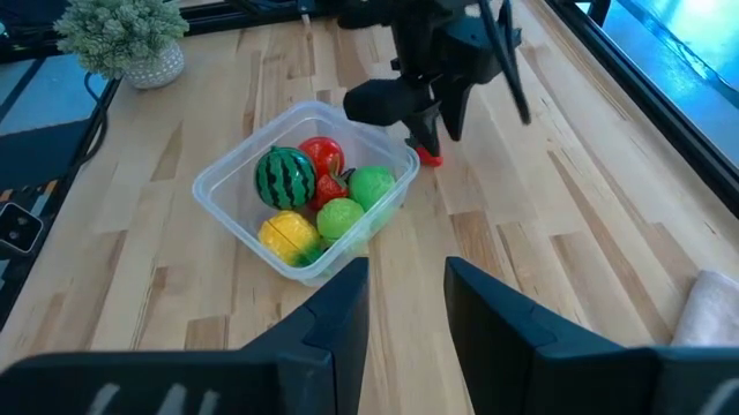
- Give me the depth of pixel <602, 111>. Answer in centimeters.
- 48.8 centimeters
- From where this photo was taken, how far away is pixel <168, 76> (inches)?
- 23.4 inches
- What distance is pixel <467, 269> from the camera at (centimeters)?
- 9.8 centimeters
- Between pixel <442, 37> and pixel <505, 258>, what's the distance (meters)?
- 0.213 meters
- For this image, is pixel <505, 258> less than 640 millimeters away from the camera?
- yes
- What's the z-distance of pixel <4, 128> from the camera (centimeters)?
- 57.1 centimeters
